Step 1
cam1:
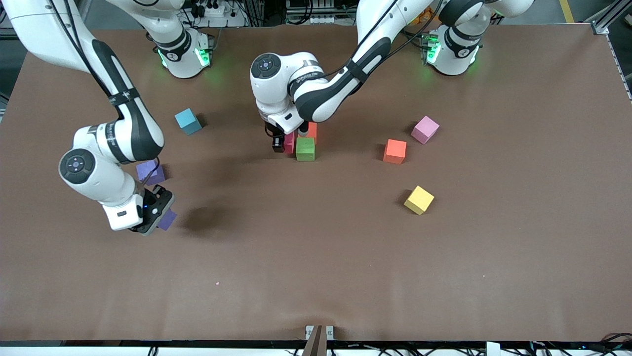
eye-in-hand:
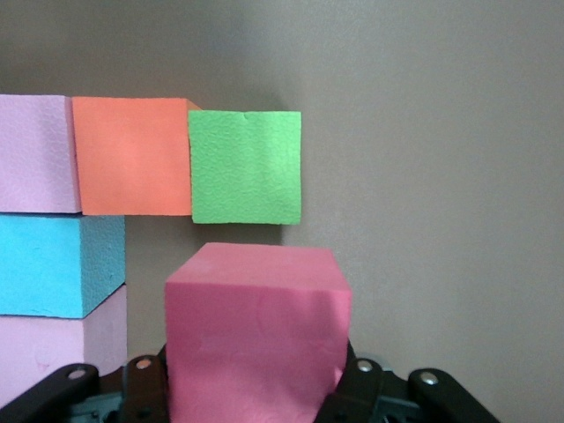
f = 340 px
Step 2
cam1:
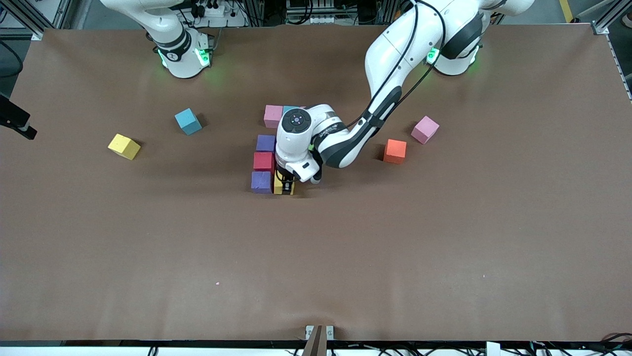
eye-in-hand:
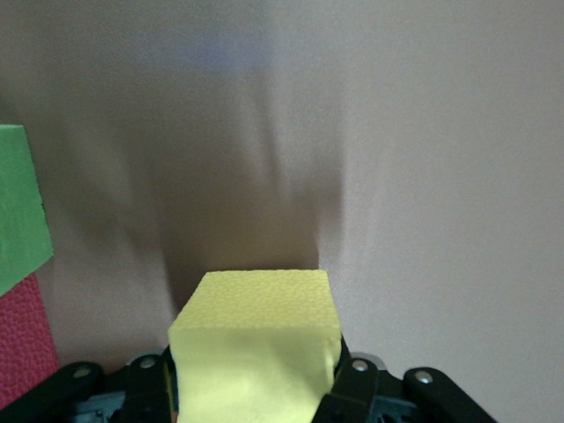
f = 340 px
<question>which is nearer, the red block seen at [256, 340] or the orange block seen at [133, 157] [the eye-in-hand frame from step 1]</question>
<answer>red block</answer>
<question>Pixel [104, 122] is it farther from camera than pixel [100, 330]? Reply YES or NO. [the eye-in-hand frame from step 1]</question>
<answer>NO.</answer>
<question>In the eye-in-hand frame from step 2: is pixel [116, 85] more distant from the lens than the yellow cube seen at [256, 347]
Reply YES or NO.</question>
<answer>YES.</answer>
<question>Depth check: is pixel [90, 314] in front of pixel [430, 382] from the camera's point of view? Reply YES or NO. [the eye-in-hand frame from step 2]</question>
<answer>NO.</answer>
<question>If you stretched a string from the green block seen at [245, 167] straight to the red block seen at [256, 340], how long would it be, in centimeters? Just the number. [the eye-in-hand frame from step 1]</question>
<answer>9.6</answer>
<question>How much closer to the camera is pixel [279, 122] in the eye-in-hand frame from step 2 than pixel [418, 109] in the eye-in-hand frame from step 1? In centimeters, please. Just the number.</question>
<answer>8.4</answer>
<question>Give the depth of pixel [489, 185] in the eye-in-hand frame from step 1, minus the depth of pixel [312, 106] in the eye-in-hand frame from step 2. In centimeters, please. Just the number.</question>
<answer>9.6</answer>
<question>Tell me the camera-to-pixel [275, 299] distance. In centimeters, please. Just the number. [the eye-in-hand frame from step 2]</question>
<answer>13.7</answer>
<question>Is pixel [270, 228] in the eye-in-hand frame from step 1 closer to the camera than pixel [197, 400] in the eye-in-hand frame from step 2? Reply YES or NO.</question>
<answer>NO.</answer>
